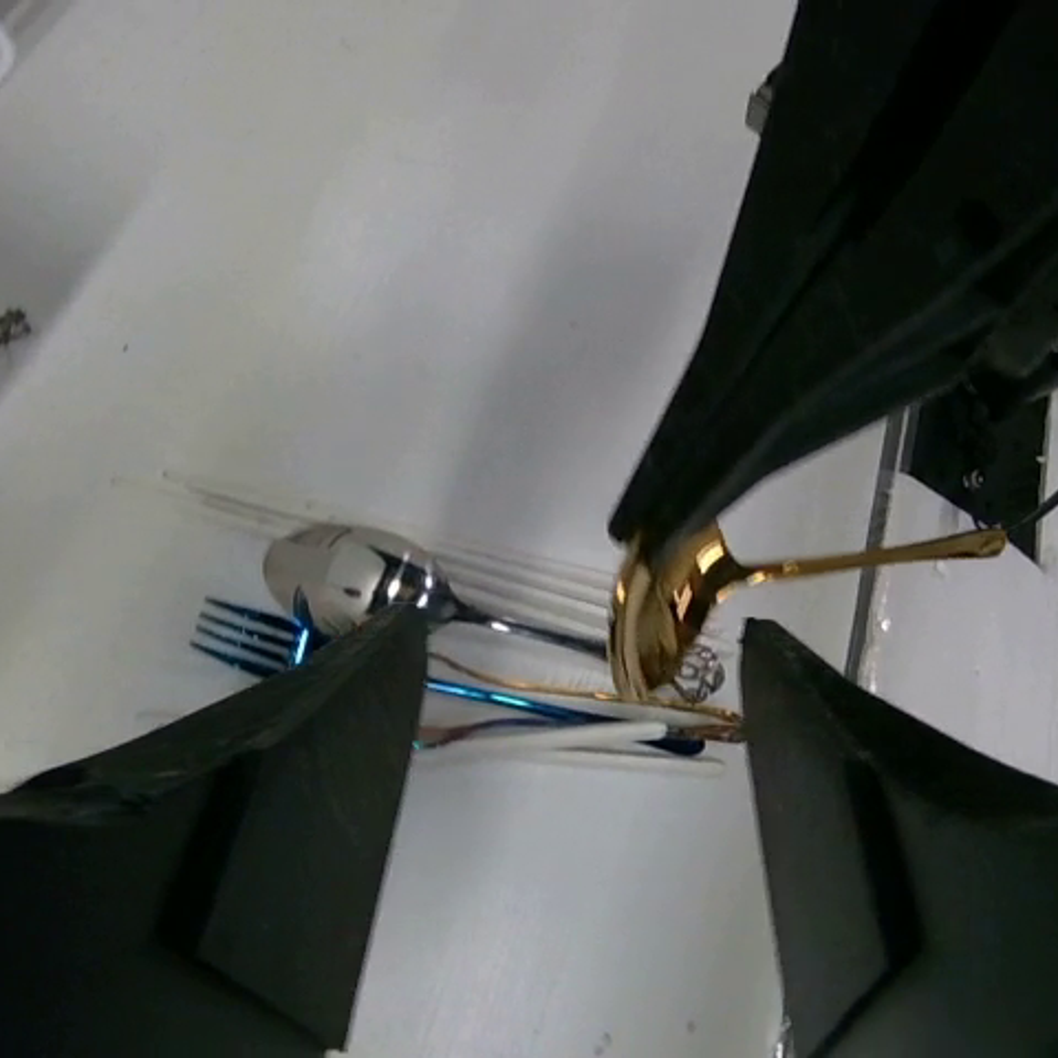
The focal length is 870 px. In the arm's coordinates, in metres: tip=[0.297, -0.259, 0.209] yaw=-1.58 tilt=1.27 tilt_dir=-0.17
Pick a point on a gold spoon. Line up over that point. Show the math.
Gold spoon: pixel (664, 605)
Spot straight below the gripper: (347, 743)
Offset right in the picture: about 0.020 m
Offset up in the picture: about 0.009 m
Picture right, in the arm's axes = (cos(yaw), sin(yaw)) = (cos(-1.58), sin(-1.58)) = (-0.009, -1.000)
Picture up, in the arm's axes = (-sin(yaw), cos(yaw)) = (1.000, -0.009)
Move = offset right * picture right + offset up * picture up = 0.020 * (-0.009, -1.000) + 0.009 * (1.000, -0.009) = (0.009, -0.020) m
Target = tip + move = (0.297, -0.259) + (0.009, -0.020) = (0.306, -0.279) m
Distance to move = sqrt(0.009^2 + (-0.020)^2) = 0.022 m
Lined up to begin with (within 0.02 m)? 0.022 >= 0.02, so no
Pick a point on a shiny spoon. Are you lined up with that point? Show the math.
Shiny spoon: pixel (331, 571)
Spot straight below the gripper: (347, 743)
Offset right in the picture: about -0.014 m
Offset up in the picture: about 0.062 m
Picture right, in the arm's axes = (cos(yaw), sin(yaw)) = (cos(-1.58), sin(-1.58)) = (-0.009, -1.000)
Picture up, in the arm's axes = (-sin(yaw), cos(yaw)) = (1.000, -0.009)
Move = offset right * picture right + offset up * picture up = -0.014 * (-0.009, -1.000) + 0.062 * (1.000, -0.009) = (0.062, 0.013) m
Target = tip + move = (0.297, -0.259) + (0.062, 0.013) = (0.359, -0.246) m
Distance to move = sqrt(0.062^2 + 0.013^2) = 0.063 m
Lined up (within 0.02 m)? 0.063 >= 0.02, so no
